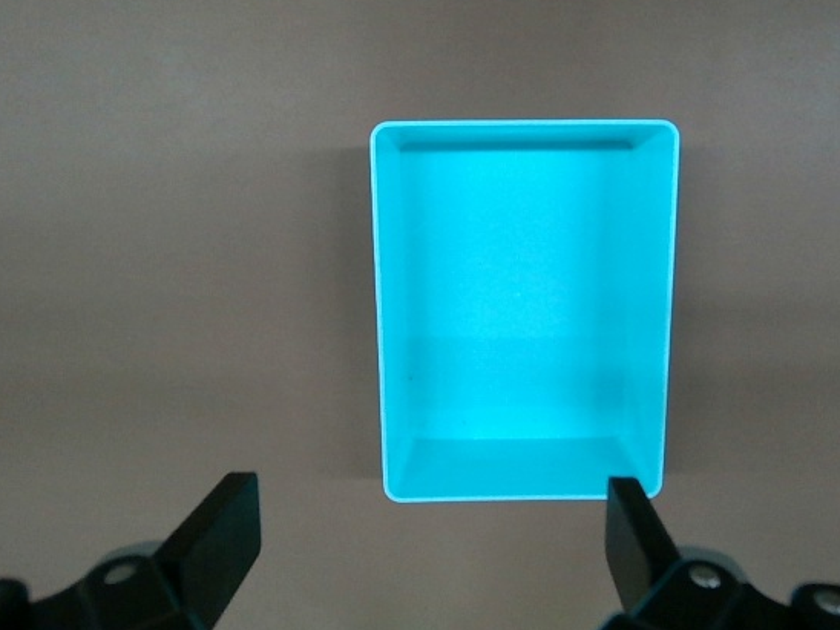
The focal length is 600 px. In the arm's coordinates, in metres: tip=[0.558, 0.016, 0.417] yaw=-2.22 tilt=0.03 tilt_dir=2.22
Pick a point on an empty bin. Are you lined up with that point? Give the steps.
Empty bin: at (523, 129)
Going straight down, the gripper lands at: (465, 274)
Offset right in the image ~ 0.051 m
Offset up in the image ~ 0.131 m
Image right, in the arm's axes = (cos(yaw), sin(yaw)) = (cos(-2.22), sin(-2.22)) = (-0.605, -0.797)
Image up, in the arm's axes = (-sin(yaw), cos(yaw)) = (0.797, -0.605)
Move = offset right * image right + offset up * image up = 0.051 * (-0.605, -0.797) + 0.131 * (0.797, -0.605) = (0.074, -0.120) m
New position = tip + move = (0.558, 0.016) + (0.074, -0.120) = (0.632, -0.104) m
Length of the move = sqrt(0.074**2 + (-0.120)**2) = 0.141 m
Lined up (within 0.02 m)? 0.141 >= 0.02, so no
